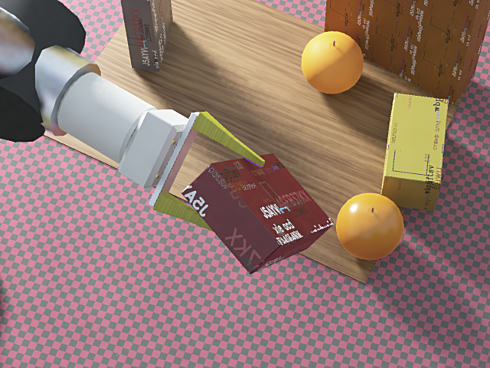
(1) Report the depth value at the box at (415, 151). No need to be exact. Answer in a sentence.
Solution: I'd say 1.4 meters.
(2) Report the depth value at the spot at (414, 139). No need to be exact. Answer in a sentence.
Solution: I'd say 1.4 meters.
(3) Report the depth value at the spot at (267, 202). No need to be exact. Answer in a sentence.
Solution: I'd say 1.0 meters.
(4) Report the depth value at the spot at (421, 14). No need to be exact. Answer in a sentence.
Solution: I'd say 1.4 meters.
